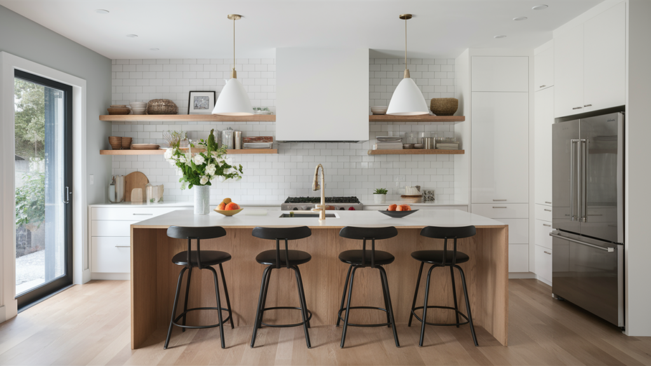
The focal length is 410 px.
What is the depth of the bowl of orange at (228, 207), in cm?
325.4
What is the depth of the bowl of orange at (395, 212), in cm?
322.3
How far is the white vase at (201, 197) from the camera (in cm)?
338.7
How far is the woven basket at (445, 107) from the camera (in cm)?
497.3
